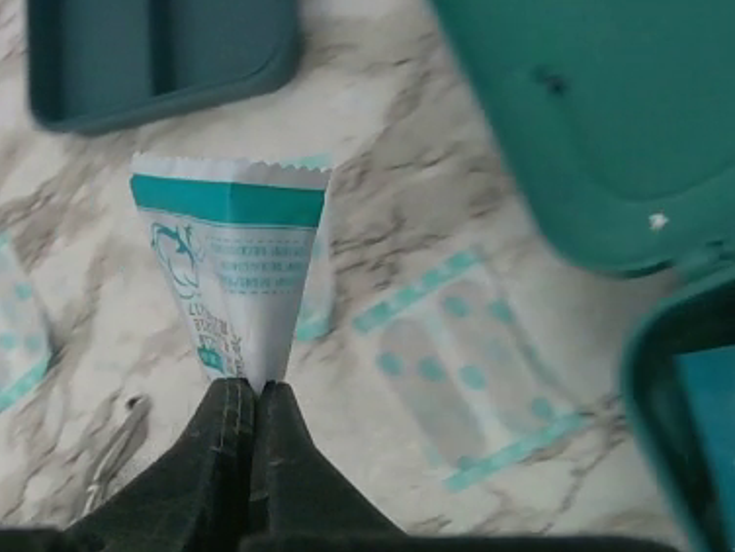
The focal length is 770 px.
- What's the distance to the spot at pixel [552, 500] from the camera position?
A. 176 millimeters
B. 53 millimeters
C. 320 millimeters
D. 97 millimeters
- C
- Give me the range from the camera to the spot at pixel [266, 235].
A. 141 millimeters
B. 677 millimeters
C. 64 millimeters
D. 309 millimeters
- A
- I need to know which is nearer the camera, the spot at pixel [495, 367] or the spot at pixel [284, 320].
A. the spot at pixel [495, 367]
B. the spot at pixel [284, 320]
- B
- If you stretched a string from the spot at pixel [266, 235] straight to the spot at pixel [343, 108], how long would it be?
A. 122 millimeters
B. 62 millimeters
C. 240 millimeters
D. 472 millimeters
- C
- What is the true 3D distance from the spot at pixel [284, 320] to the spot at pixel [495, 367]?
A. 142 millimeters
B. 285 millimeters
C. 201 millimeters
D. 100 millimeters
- C
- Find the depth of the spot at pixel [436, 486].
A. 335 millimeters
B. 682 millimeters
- A
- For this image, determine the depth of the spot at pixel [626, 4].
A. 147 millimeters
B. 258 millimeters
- B
